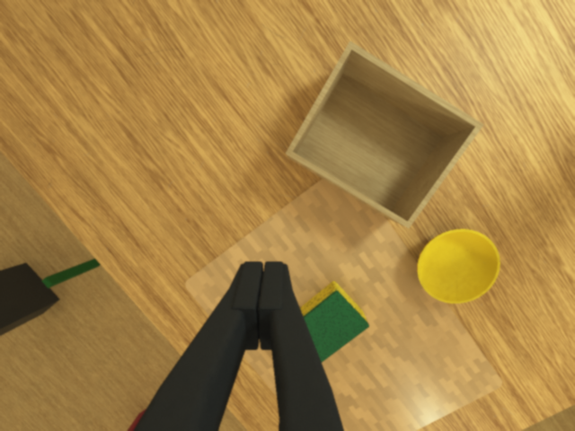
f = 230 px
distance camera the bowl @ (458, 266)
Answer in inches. 12.2
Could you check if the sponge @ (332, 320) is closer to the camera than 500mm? Yes.
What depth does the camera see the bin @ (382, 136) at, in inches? 11.5
